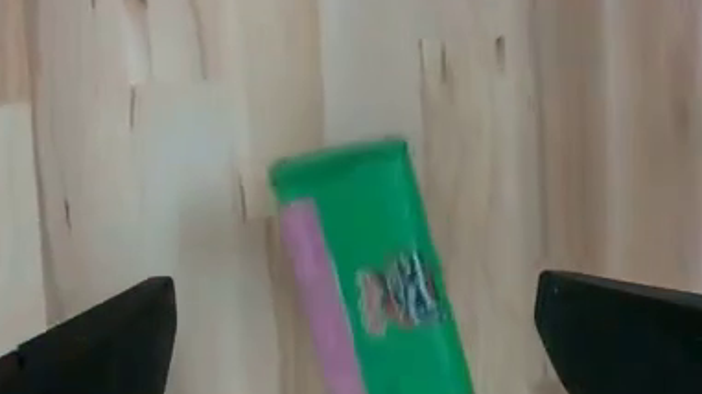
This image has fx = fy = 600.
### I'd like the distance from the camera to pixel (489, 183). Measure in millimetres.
Roughly 281 millimetres from the viewpoint.

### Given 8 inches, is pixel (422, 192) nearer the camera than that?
No.

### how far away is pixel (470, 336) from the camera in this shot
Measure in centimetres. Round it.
I'd say 28 centimetres.

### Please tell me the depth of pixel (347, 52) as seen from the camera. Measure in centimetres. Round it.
About 27 centimetres from the camera.

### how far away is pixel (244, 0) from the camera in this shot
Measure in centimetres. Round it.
The camera is 27 centimetres from pixel (244, 0).

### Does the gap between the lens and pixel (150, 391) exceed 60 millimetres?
Yes.

